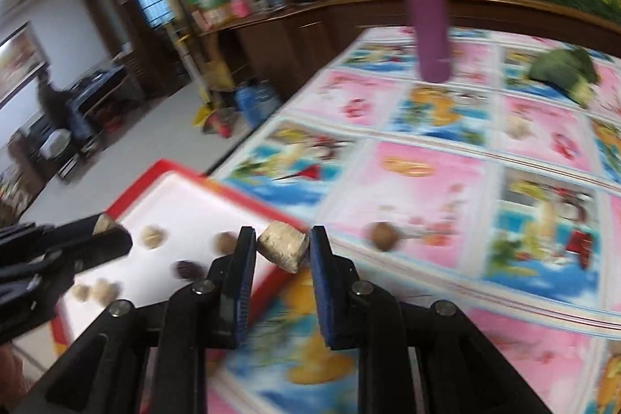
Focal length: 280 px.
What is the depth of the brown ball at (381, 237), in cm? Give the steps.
Actual size ≈ 2.1 cm
Edges: (375, 247), (391, 224)
Apparent size = sqrt((391 - 375)^2 + (247 - 224)^2) = 28 px
Depth = focal length * actual size / apparent size = 280 * 2.1 / 28 = 21.0 cm
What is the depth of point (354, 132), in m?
0.329
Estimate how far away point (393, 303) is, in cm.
6.8
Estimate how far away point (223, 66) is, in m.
1.985
